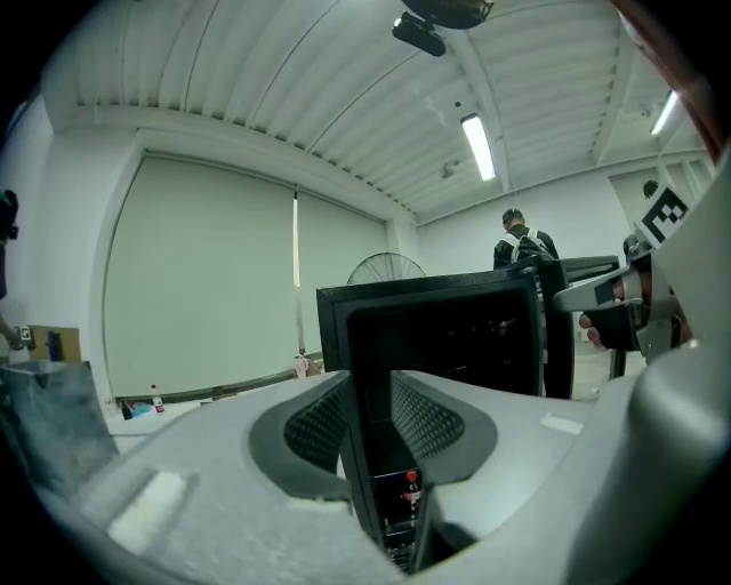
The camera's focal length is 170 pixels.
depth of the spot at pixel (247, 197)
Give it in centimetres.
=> Roughly 139.1 cm from the viewpoint.
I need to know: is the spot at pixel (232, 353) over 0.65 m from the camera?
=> yes
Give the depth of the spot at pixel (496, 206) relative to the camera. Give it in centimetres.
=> Somewhere near 237.0 cm.
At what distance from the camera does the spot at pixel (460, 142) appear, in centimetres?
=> I'd say 155.8 cm.
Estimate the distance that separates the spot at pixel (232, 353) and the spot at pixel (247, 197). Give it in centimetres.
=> roughly 146.4 cm
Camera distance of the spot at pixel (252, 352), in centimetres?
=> Roughly 130.0 cm.
